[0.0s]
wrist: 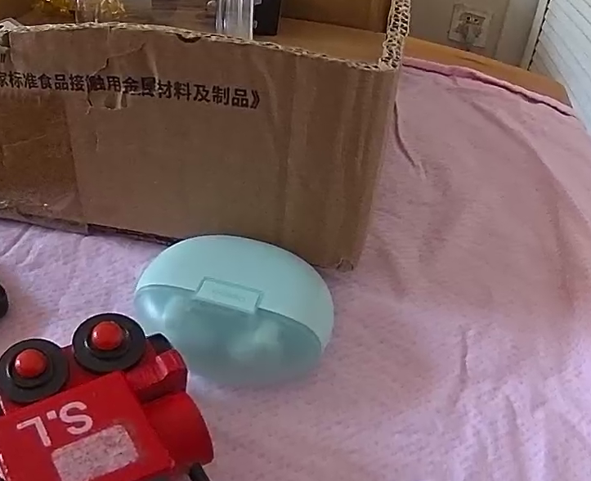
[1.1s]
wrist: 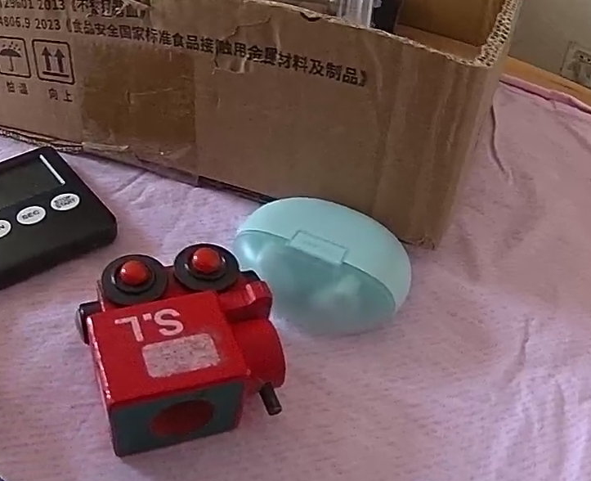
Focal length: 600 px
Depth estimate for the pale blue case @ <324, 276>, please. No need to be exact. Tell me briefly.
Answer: About 7 in.
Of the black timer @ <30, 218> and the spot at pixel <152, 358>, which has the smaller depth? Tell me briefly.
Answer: The spot at pixel <152, 358>, I think.
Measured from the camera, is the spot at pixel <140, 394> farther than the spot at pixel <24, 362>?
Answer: no
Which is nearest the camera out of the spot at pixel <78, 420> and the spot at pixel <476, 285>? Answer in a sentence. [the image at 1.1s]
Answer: It looks like the spot at pixel <78, 420> is nearer.
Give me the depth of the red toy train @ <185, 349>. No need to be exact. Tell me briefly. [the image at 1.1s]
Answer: Somewhere near 6 in.
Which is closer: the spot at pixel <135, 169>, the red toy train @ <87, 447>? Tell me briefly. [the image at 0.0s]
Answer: The red toy train @ <87, 447>.
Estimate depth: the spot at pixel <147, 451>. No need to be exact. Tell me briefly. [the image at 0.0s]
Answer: Approximately 5 in.
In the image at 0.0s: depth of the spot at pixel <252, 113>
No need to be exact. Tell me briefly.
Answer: Roughly 7 in.
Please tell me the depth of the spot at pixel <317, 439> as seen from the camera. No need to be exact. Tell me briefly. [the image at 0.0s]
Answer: Looks like 6 in.
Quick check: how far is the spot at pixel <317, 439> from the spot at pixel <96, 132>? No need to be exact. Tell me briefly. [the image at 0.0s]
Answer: Around 5 in, point to point.
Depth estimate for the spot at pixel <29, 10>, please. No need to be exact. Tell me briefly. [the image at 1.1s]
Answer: 9 in, roughly.
